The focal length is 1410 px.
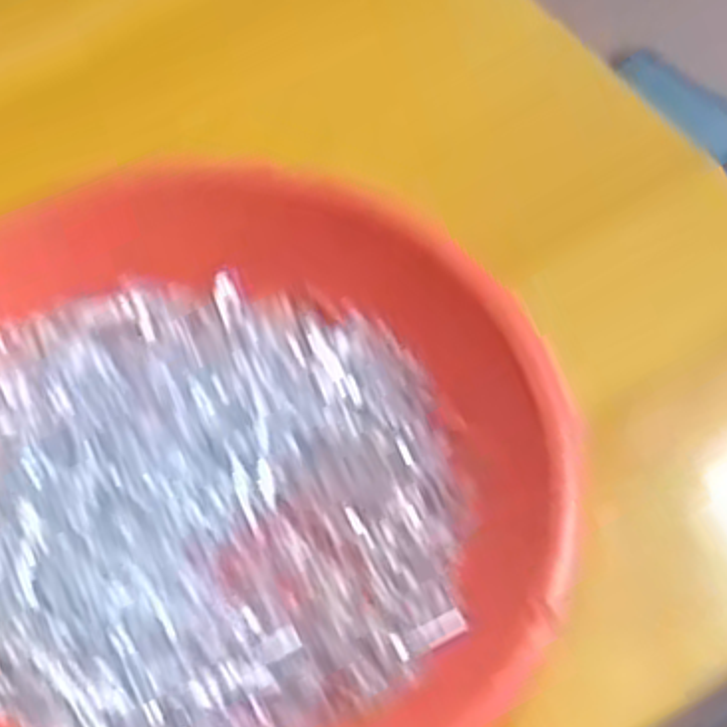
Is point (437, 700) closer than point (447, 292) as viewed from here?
Yes

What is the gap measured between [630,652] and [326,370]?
0.591 feet

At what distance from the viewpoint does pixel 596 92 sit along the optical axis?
46.2cm

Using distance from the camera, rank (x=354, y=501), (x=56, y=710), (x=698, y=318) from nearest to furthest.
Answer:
(x=56, y=710) → (x=354, y=501) → (x=698, y=318)

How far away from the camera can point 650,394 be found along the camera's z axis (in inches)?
18.96

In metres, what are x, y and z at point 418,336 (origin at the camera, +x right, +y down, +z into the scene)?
(0.015, -0.008, 0.397)

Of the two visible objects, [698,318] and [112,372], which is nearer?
[112,372]

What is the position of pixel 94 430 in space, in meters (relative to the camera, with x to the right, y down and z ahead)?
(-0.072, 0.018, 0.376)

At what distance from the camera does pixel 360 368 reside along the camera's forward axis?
0.396m

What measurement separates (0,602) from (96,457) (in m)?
0.046

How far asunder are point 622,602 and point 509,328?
16.2cm

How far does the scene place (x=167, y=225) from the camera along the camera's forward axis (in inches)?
16.35

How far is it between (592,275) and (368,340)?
118 mm

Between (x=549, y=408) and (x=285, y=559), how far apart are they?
7.9 cm

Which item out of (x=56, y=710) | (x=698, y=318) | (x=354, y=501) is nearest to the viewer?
(x=56, y=710)

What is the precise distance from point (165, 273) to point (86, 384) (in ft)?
0.164

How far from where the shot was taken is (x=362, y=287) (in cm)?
40.4

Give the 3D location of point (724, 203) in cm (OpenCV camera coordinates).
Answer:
(11.0, -4.9, 44.1)

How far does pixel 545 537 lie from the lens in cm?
35.9

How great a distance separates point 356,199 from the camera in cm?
40.2

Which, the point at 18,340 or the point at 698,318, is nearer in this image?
the point at 18,340

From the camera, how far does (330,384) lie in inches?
15.49

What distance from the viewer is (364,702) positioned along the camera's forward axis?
351mm
